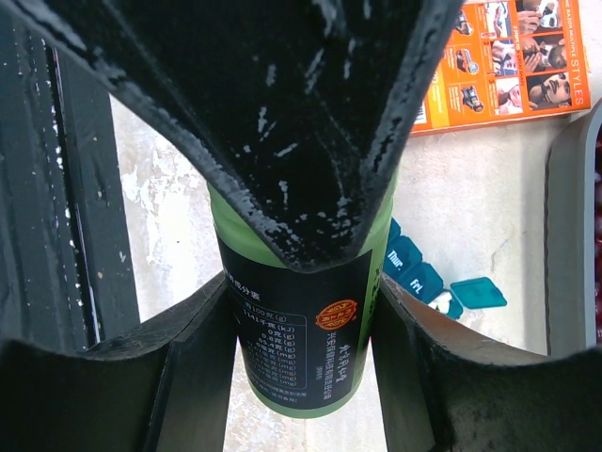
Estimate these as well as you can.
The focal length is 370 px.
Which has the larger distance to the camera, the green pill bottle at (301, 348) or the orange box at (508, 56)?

orange box

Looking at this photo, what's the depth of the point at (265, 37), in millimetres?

41

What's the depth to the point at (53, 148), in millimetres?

286

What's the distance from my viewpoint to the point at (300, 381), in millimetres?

119

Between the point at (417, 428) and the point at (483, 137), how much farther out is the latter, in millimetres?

249

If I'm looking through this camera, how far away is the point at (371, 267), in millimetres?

99

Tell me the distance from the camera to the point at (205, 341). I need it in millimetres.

93

